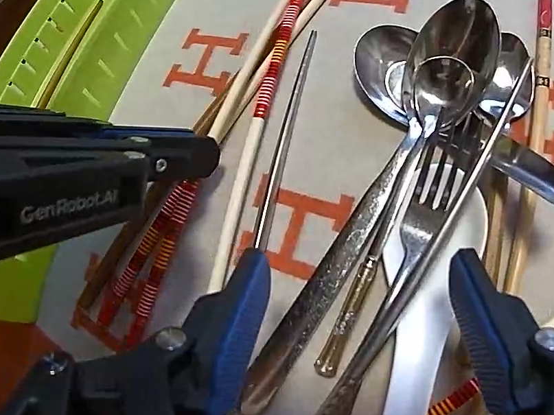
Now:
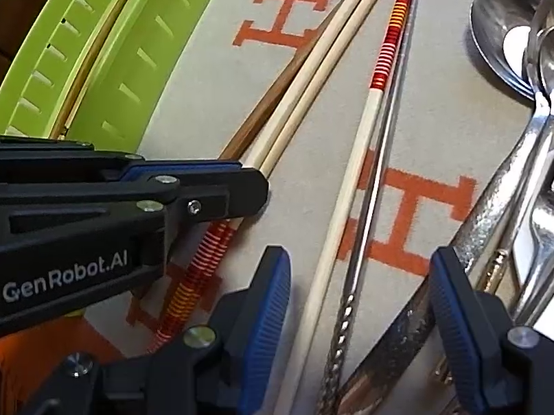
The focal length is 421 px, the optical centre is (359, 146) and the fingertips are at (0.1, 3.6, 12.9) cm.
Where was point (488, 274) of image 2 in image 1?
[359, 276]
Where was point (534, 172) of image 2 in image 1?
[402, 188]
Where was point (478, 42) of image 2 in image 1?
[360, 77]
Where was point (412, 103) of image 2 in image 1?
[304, 132]
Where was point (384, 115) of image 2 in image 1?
[279, 143]
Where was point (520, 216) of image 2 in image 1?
[389, 226]
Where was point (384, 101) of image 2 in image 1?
[280, 131]
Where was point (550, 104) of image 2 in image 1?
[422, 128]
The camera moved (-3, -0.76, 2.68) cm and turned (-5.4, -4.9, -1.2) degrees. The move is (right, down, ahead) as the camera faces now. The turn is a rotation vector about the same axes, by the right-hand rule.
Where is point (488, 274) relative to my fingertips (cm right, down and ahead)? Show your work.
Same point in image 1: (359, 276)
Lens distortion: too large to triangulate
Depth ≈ 13.0 cm
Right of the camera ≈ 4.3 cm
Down from the camera ≈ 4.2 cm
From the fingertips = (right, down, depth) - fingertips = (4.3, 4.2, 13.0) - (0.1, 3.6, 12.9) = (4.2, 0.6, 0.1) cm
Between the fingers? maybe
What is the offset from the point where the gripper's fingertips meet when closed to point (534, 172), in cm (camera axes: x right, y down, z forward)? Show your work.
Same point in image 1: (402, 188)
Lens distortion: too large to triangulate
Depth ≈ 13.8 cm
Right of the camera ≈ 6.1 cm
Down from the camera ≈ 0.9 cm
From the fingertips = (right, down, depth) - fingertips = (6.1, 0.9, 13.8) - (0.1, 3.6, 12.9) = (6.0, -2.7, 0.9) cm
Between the fingers? no
